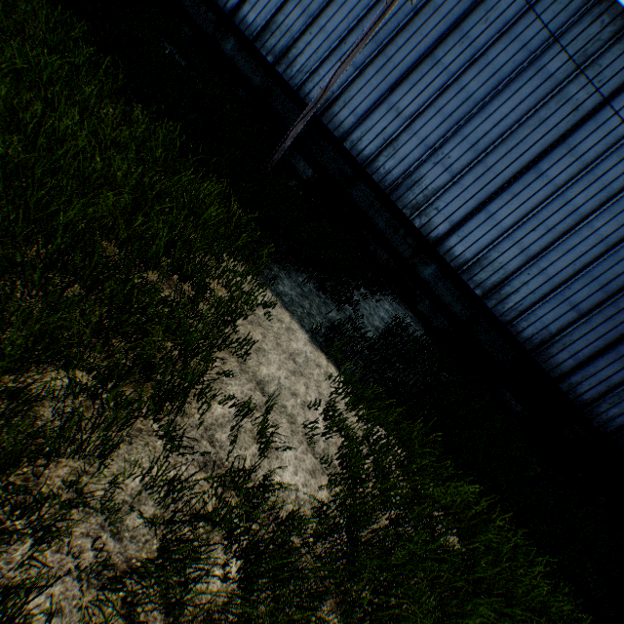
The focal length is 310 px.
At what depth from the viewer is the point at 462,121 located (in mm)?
11922

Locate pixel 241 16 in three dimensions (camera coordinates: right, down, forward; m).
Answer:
(-2.99, -12.54, 13.22)

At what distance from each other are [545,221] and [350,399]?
1180cm

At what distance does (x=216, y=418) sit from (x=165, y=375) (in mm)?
804

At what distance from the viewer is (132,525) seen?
7.32 ft

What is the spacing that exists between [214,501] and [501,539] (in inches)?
195

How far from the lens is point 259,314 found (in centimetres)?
501

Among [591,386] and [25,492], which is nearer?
[25,492]

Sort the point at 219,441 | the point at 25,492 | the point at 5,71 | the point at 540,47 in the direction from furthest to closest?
the point at 540,47
the point at 5,71
the point at 219,441
the point at 25,492

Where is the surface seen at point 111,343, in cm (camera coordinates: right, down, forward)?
(-177, 28, 276)

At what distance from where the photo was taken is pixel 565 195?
38.2 ft

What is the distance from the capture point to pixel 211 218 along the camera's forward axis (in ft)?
16.6

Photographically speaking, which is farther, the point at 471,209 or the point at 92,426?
the point at 471,209

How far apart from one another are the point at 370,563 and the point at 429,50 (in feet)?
51.7

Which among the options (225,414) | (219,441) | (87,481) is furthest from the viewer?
(225,414)

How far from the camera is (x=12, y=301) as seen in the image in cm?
239

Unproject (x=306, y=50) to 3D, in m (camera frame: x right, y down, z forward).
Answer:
(-0.22, -10.79, 12.86)

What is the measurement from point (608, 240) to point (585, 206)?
1.52 m

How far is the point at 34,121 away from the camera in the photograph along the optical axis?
353cm

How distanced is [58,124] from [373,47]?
43.3 ft

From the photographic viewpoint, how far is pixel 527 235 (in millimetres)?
12000

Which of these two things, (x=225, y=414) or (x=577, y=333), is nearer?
(x=225, y=414)

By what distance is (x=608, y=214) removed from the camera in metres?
11.4
